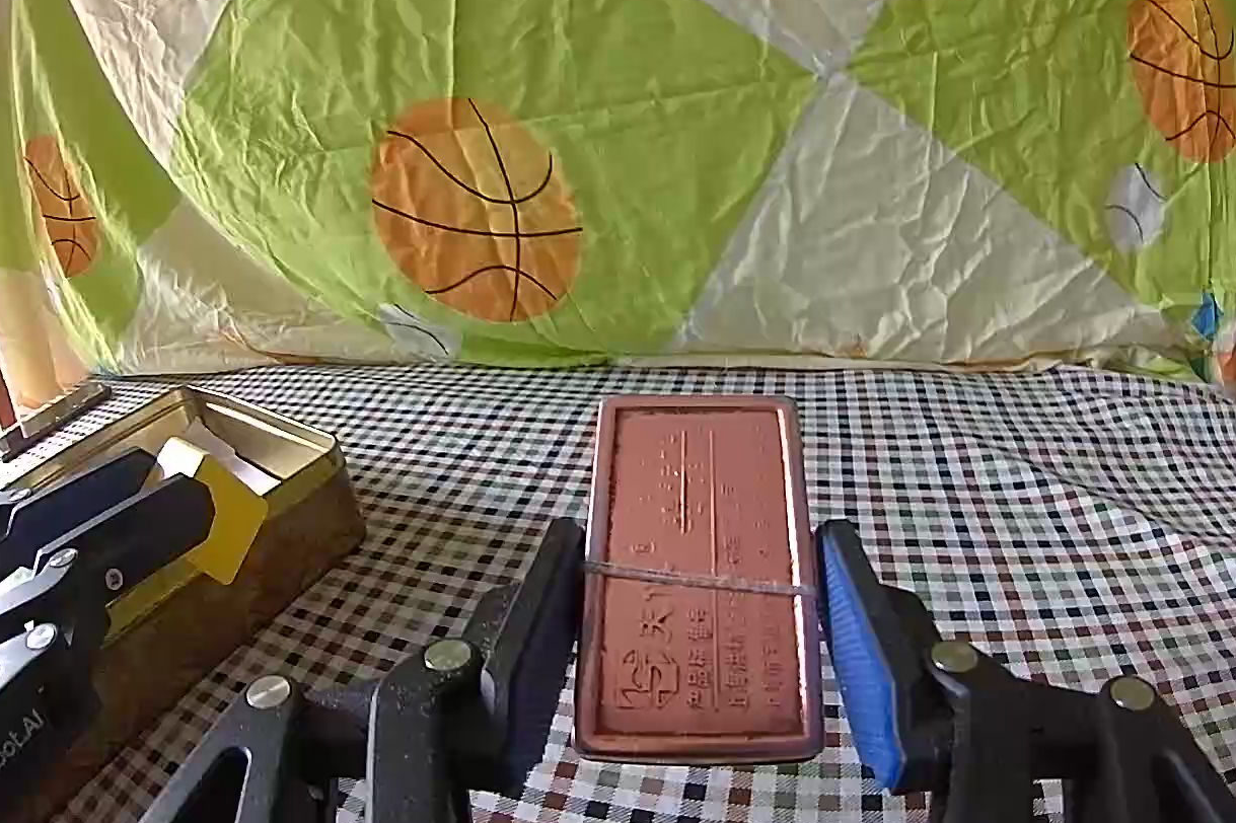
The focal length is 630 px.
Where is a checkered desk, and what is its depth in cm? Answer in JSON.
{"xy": [1095, 539], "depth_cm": 25.5}
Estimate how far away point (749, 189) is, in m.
0.388
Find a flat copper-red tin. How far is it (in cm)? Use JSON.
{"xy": [697, 570], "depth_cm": 10.8}
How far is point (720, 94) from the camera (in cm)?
36.5
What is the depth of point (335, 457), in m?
0.251
